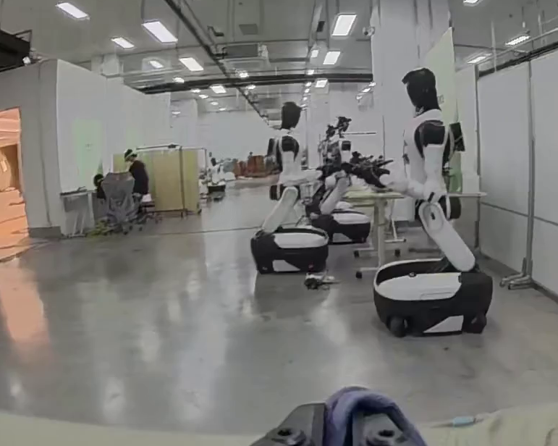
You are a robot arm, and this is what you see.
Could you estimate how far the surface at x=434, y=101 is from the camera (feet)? About 7.4 ft
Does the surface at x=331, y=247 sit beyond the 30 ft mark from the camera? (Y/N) N
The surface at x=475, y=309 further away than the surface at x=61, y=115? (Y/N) N
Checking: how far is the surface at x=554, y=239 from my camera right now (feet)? About 8.3 ft
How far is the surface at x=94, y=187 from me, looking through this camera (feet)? About 24.8 ft
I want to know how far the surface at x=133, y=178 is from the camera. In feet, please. About 23.3 ft
